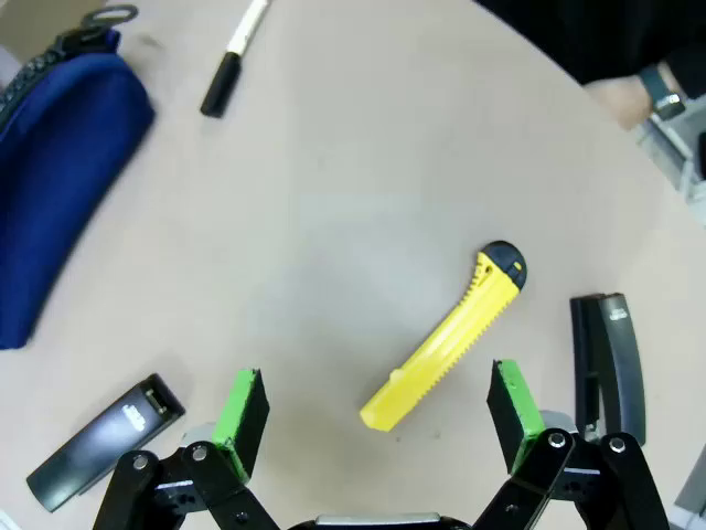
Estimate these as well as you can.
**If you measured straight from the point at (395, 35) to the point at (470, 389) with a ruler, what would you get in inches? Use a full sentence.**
Going straight from the point at (395, 35) to the point at (470, 389) covers 10 inches.

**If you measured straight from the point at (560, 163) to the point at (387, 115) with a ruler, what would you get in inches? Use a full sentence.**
Going straight from the point at (560, 163) to the point at (387, 115) covers 5 inches.

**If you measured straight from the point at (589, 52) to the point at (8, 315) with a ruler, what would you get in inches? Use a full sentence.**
Going straight from the point at (589, 52) to the point at (8, 315) covers 21 inches.

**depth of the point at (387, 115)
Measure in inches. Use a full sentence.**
The range from the camera to the point at (387, 115) is 10 inches.

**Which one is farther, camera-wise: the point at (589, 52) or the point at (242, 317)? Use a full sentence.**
Of the point at (589, 52) and the point at (242, 317), the one sitting further away is the point at (589, 52).

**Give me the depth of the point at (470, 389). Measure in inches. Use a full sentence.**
The point at (470, 389) appears at a camera distance of 10 inches.

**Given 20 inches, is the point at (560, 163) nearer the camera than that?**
Yes.

